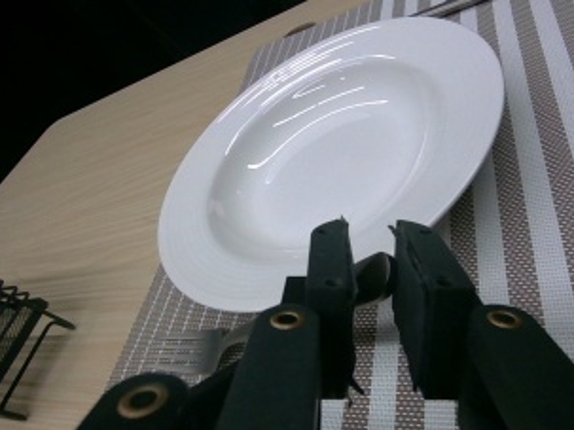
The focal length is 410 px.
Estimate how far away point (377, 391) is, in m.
0.166
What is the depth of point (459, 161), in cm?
17.4
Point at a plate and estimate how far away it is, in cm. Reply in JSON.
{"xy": [353, 137], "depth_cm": 26.3}
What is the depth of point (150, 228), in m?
0.333
